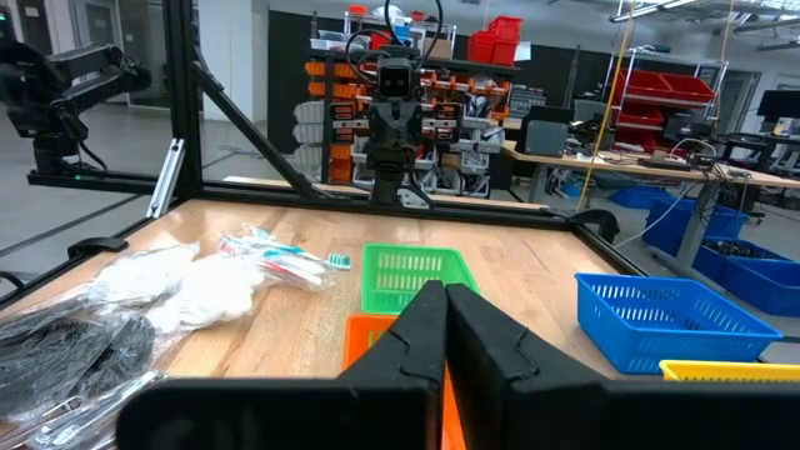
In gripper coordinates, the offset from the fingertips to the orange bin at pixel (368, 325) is 3.8 centimetres to the left, 13.6 centimetres down and 18.7 centimetres forward.
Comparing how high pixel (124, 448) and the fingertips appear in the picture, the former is lower.
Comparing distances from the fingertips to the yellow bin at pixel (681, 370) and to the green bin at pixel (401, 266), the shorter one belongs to the yellow bin.
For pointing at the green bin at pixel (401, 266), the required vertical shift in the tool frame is down.
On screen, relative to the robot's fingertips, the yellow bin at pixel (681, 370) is lower.
